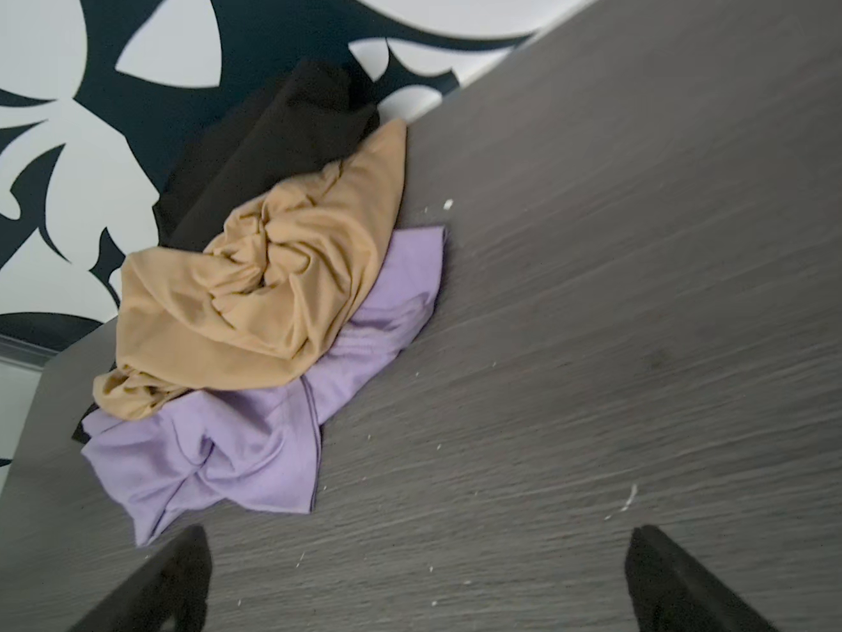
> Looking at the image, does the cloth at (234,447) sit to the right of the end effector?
no
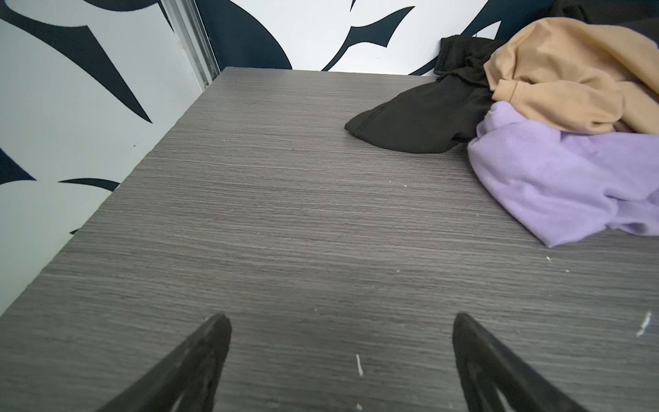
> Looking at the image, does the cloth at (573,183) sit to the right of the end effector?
yes
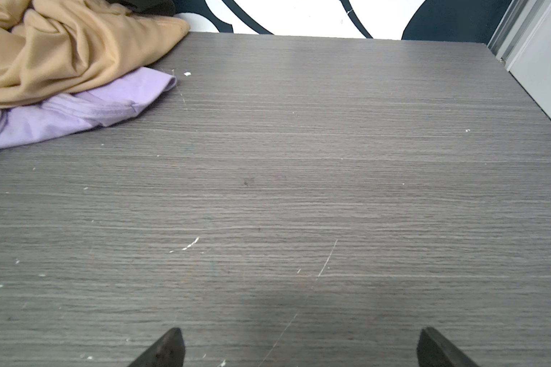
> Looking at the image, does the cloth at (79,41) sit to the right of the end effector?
no
